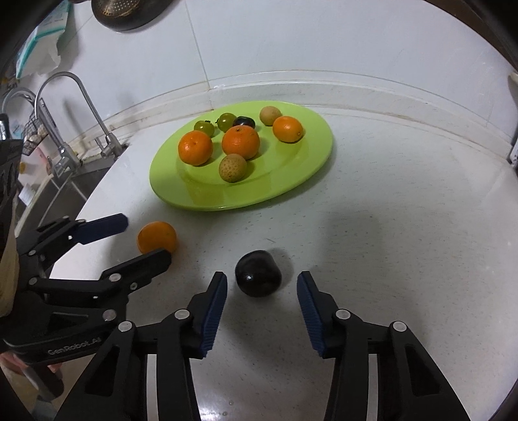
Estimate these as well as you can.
Would you say the glossy black plum at (258, 273) is wider than 4cm? -> no
